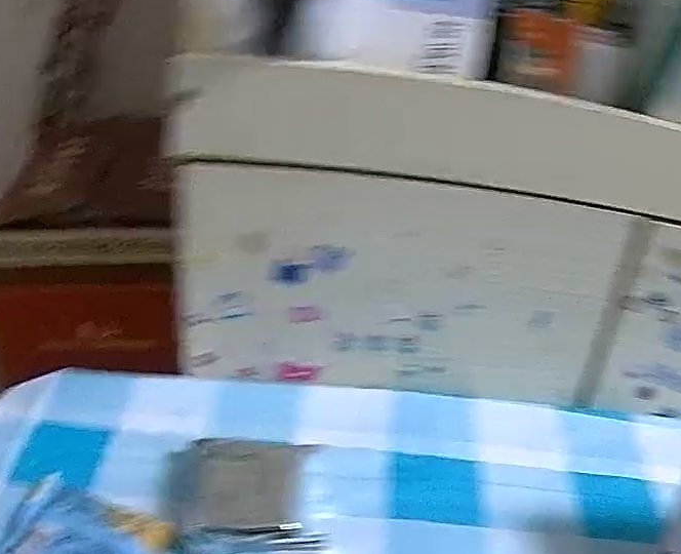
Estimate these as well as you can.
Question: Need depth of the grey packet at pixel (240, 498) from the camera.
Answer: 36.2 centimeters

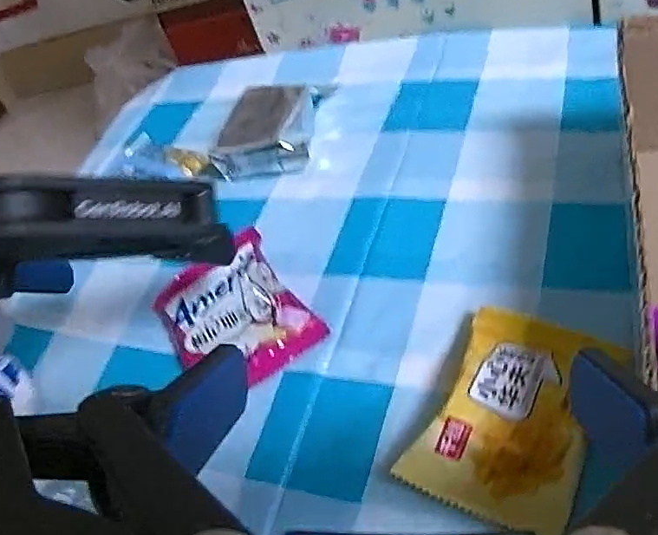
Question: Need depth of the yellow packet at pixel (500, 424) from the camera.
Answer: 23.4 centimeters

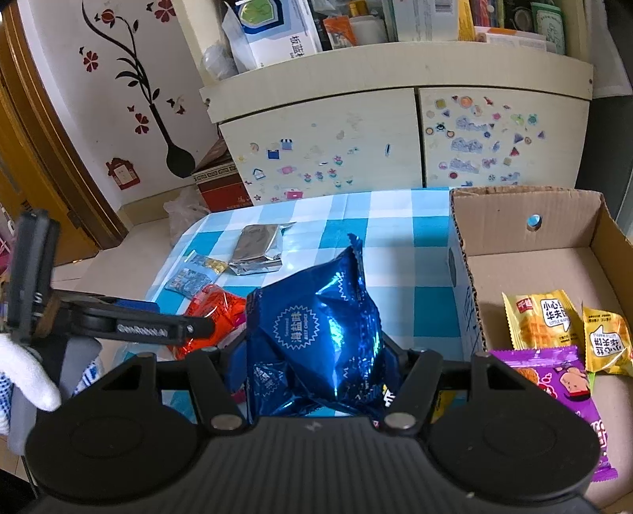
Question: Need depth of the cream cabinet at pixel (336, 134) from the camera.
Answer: 35.0 centimeters

